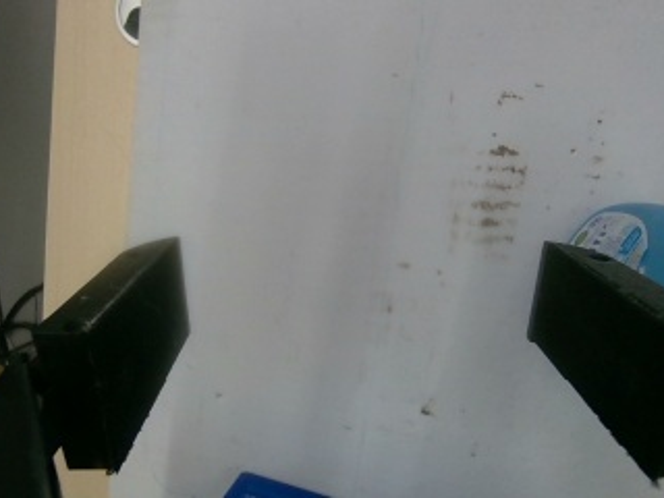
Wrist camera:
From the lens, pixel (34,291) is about 122.6 centimetres away.
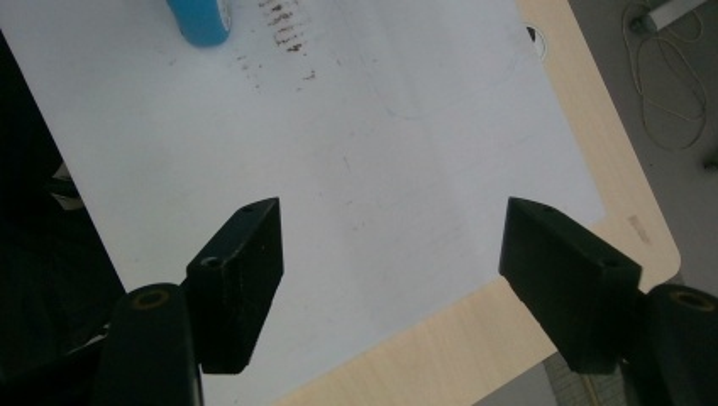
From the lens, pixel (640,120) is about 133.4 centimetres away.
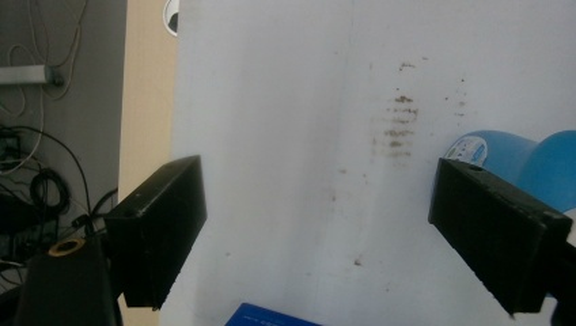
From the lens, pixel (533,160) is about 14.5 centimetres away.
